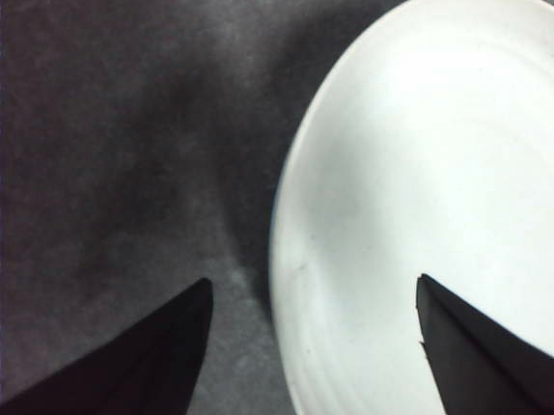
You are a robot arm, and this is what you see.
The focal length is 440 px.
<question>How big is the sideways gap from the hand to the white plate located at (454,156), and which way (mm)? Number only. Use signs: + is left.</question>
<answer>-59</answer>
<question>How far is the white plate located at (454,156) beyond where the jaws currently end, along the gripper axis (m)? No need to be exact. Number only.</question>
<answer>0.08</answer>
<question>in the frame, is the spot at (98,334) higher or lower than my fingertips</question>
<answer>lower</answer>
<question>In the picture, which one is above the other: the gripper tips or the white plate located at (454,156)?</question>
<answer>the white plate located at (454,156)</answer>
